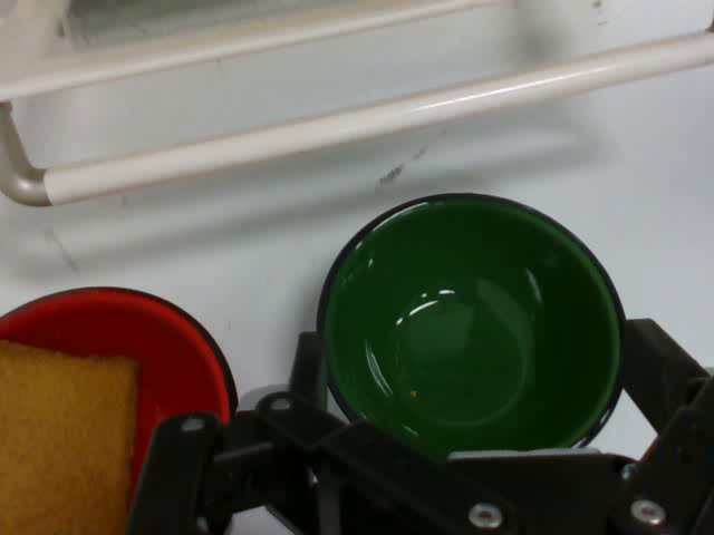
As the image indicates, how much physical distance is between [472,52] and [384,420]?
272 mm

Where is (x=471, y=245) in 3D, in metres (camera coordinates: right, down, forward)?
(0.063, -0.012, 0.375)

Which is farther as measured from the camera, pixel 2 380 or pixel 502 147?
pixel 502 147

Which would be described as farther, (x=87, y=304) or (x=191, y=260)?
(x=191, y=260)

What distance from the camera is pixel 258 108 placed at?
45.7 cm

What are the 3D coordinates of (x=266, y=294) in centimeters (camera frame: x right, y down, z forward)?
(-5.5, 1.7, 40.2)

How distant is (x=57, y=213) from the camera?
42.6 cm

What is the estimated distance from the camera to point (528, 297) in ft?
1.23

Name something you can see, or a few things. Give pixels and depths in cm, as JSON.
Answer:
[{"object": "green bowl", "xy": [475, 323], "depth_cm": 38.3}, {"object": "handle", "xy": [335, 118], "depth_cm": 30.8}, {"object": "red bowl", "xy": [123, 334], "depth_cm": 35.0}, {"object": "bread", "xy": [61, 434], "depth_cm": 32.4}]

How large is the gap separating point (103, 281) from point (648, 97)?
1.229ft

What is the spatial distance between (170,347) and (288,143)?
12.3 centimetres

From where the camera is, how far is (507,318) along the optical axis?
14.94 inches

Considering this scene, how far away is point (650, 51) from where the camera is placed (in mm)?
314

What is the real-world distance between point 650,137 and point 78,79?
1.146ft

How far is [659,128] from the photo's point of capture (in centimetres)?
44.9

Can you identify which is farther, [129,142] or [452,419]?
[129,142]

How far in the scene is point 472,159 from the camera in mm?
440

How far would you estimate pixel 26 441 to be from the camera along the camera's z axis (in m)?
0.32
